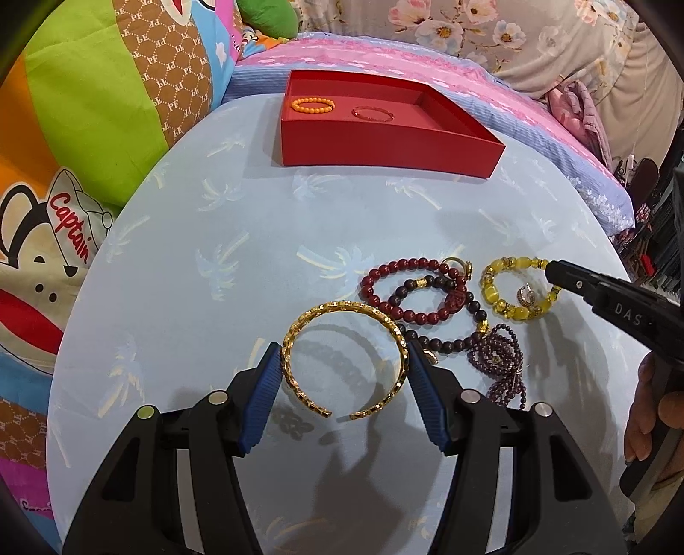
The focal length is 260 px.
As seen in the photo, which lies farther from the camera: pixel (338, 293) or pixel (277, 398)?
pixel (338, 293)
How far from the camera would you say pixel (509, 461) is? A rough figure will do.
11cm
Could you check if pixel (371, 95) is closer to the camera than 90cm? True or false?
true
